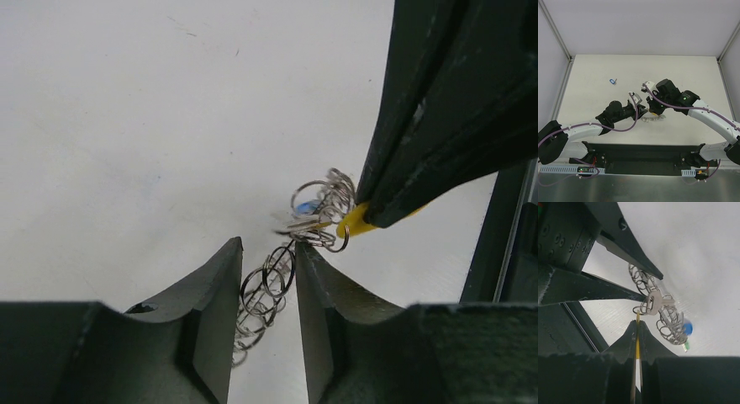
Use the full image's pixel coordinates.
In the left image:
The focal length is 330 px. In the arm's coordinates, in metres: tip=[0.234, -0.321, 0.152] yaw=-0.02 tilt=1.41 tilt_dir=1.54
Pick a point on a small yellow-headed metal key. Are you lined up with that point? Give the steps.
Small yellow-headed metal key: pixel (355, 222)
Where the gripper would land if lowered straight down: (248, 318)
Gap right in the image ≈ 0.030 m
Gap up in the image ≈ -0.005 m (as if seen from straight overhead; perspective puts the point's pixel above the landing spot)
Image right, in the arm's axes = (cos(yaw), sin(yaw)) = (cos(-0.02), sin(-0.02)) = (1.000, -0.020)
Image up, in the arm's axes = (-sin(yaw), cos(yaw)) = (0.020, 1.000)
Move = gap right * image right + gap up * image up = 0.030 * (1.000, -0.020) + (-0.005) * (0.020, 1.000) = (0.030, -0.006) m
Target = tip + move = (0.234, -0.321) + (0.030, -0.006) = (0.264, -0.327) m
Distance to move = sqrt(0.030^2 + (-0.006)^2) = 0.031 m
Lined up (within 0.02 m)? 0.031 >= 0.02, so no
